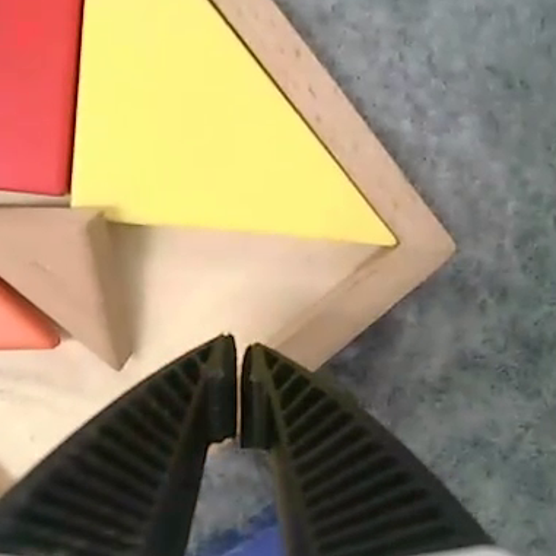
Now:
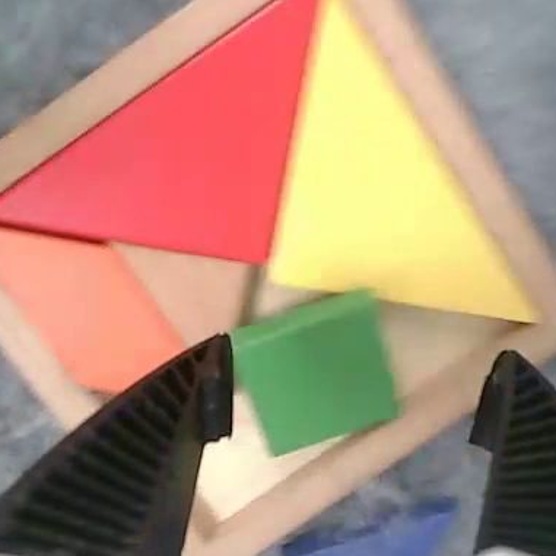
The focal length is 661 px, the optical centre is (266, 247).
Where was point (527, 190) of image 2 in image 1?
[373, 102]
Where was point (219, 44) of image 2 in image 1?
out of view
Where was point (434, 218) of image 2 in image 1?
[261, 132]
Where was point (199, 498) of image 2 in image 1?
hidden
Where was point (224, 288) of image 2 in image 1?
[14, 232]
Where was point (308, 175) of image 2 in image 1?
[105, 88]
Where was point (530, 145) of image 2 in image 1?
[371, 50]
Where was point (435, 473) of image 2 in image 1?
hidden
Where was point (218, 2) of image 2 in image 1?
out of view
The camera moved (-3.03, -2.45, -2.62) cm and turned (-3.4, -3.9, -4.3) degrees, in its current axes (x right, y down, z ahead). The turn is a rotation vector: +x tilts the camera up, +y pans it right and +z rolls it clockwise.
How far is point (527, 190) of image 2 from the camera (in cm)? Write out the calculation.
Same point in image 1: (373, 102)
Lens distortion: small
Without the rotation = (373, 102) rotated by (3.4, 3.9, 4.3) degrees = (434, 68)
Parallax in y = 68 − 190 = -122 px
Pixels from centre = 68 − 247 = -179 px
Depth = (focal length × move down − pixels from centre × move ahead) / parallax = (661 × (-2.45) − (-179) × (-2.62)) / (-122) = (-1619.45 − 468.98) / (-122) = -2088.43 / (-122) = 17.1 cm
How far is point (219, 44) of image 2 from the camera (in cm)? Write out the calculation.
Same point in image 1: out of view, so can't triangulate
Estimated depth ≈ 15.3 cm
